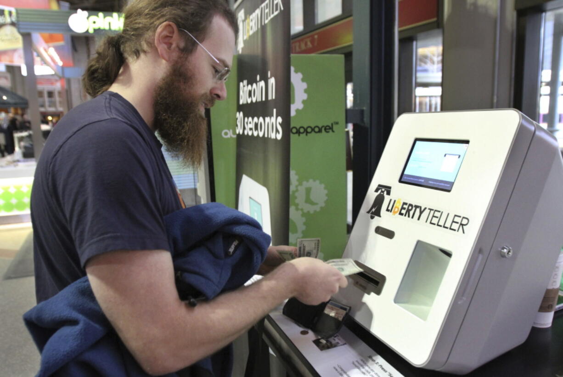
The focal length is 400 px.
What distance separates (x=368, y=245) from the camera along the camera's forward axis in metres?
1.05

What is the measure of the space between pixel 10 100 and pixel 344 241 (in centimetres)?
742

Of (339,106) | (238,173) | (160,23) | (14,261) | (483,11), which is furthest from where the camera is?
(14,261)

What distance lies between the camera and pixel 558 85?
275cm

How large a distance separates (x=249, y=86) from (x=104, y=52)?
0.72m

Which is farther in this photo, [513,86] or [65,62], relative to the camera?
[65,62]

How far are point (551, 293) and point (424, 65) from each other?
435 centimetres

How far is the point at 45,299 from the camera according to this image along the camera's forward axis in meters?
0.88

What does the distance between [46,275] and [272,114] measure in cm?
83

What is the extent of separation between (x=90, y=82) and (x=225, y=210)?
0.62 m

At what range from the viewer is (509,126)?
0.80 metres

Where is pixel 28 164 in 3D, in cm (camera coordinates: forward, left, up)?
(614, 389, 37)

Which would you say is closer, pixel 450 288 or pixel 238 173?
pixel 450 288

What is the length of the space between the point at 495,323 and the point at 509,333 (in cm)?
8

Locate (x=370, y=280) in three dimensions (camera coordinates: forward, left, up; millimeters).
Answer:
(1011, -225, -234)

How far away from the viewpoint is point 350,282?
1056mm

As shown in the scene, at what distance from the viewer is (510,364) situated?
2.86 feet

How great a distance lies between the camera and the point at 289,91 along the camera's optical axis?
123cm

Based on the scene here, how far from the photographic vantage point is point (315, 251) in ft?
3.79

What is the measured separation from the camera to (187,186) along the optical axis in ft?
13.3

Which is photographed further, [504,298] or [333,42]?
[333,42]

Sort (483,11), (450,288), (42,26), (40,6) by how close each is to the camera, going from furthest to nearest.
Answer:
(40,6)
(42,26)
(483,11)
(450,288)

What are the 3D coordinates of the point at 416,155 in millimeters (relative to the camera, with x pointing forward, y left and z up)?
(1027, -347, 84)
